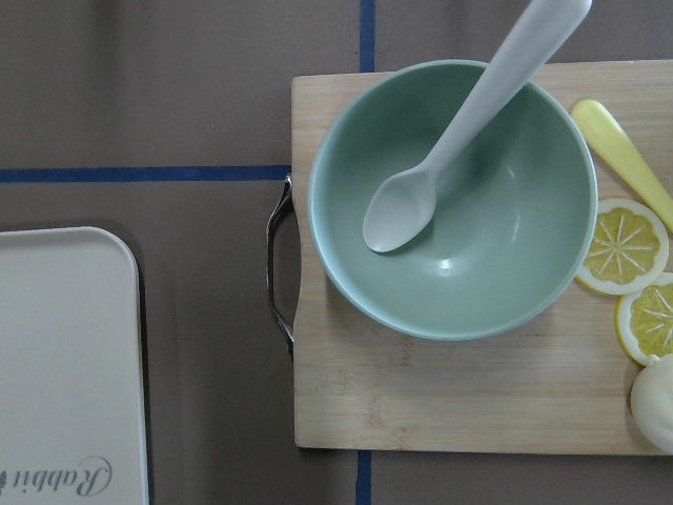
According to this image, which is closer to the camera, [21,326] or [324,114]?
[324,114]

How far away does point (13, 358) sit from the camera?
0.34 m

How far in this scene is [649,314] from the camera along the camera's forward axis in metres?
0.29

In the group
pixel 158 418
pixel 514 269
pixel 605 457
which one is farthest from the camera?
pixel 158 418

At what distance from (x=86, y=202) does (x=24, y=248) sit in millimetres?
57

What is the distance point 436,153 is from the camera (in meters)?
0.25

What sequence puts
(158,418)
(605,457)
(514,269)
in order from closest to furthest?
(514,269)
(605,457)
(158,418)

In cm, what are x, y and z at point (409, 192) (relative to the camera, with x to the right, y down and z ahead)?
(4.0, -3.3, 27.0)

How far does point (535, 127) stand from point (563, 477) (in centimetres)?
21.9

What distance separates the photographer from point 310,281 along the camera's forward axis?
0.31 metres

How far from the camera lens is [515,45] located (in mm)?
216

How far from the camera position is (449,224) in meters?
0.29

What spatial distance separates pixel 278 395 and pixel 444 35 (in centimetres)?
26.4

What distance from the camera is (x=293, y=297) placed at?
32.6 centimetres

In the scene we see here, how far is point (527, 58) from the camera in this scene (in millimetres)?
217

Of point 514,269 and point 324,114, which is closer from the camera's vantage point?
point 514,269

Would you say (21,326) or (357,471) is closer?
(357,471)

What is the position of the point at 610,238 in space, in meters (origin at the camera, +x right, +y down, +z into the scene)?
(0.165, -0.008, 0.295)

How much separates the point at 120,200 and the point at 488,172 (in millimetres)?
246

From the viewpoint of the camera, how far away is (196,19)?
338mm

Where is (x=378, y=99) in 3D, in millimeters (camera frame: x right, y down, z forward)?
(21, -77, 249)

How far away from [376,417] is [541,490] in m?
0.12

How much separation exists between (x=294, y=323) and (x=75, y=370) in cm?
16.3
